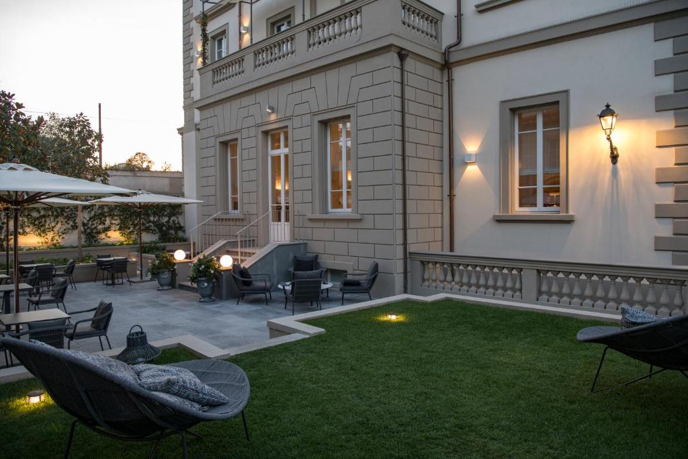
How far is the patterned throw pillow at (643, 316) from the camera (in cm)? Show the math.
Endpoints: (620, 309), (662, 318)
Actual span ≈ 36.5 cm
Span in the image = sqrt((662 - 620)^2 + (318 - 309)^2) = 43 px
Focal length ≈ 510 px
Distance = focal length * actual span / span in the image = 510 * 36.5 / 43 = 432.9 cm
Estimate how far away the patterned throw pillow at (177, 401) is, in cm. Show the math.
Endpoints: (151, 392), (206, 410)
Actual span ≈ 32.5 cm
Span in the image = sqrt((206 - 151)^2 + (410 - 392)^2) = 58 px
Distance = focal length * actual span / span in the image = 510 * 32.5 / 58 = 285.8 cm
